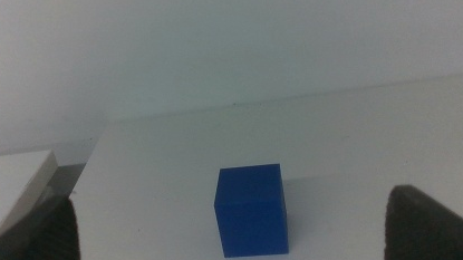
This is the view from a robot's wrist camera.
### What's the approach distance from the fingertips to the small matte blue cube at (x=252, y=210)? Roughly is fine.
22 centimetres

### left or right for the small matte blue cube at (x=252, y=210)
right

